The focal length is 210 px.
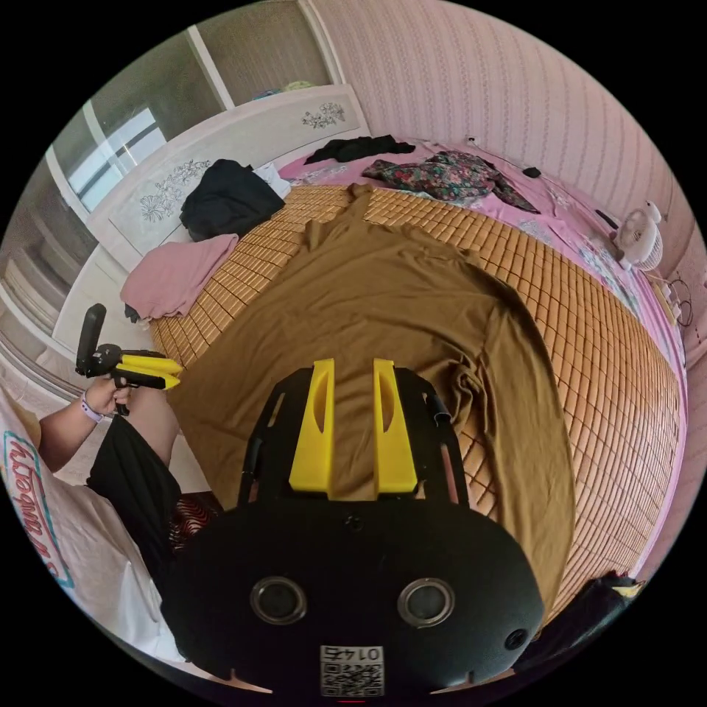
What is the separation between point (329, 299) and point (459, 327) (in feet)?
0.807

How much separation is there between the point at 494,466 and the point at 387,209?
0.692 m

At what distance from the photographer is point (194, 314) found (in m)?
0.511

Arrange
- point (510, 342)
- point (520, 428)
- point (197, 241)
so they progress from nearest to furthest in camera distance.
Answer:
1. point (520, 428)
2. point (510, 342)
3. point (197, 241)

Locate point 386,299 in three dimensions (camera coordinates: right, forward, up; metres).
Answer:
(0.059, 0.371, 0.112)

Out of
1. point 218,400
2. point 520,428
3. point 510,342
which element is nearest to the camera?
point 520,428

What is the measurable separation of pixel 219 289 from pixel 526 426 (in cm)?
79.1

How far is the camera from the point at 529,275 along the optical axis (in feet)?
1.146

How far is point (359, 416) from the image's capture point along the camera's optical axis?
0.300 meters

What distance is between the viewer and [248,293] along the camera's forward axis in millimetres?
479

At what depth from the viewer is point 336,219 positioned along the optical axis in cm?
51.5

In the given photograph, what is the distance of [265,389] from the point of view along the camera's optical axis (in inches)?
13.57

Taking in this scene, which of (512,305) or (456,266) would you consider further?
(456,266)

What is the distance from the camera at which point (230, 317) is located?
45.5 cm

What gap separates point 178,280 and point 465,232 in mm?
938

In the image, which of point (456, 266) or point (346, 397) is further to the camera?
point (456, 266)

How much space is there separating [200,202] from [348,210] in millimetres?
661

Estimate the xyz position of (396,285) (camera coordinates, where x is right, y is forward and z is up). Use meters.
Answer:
(0.081, 0.381, 0.144)

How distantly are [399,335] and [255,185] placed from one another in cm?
86.8

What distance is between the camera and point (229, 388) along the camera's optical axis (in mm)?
363

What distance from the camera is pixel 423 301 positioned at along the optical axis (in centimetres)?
35.7

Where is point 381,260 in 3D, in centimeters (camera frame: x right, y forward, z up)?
(5.7, 41.5, 21.5)
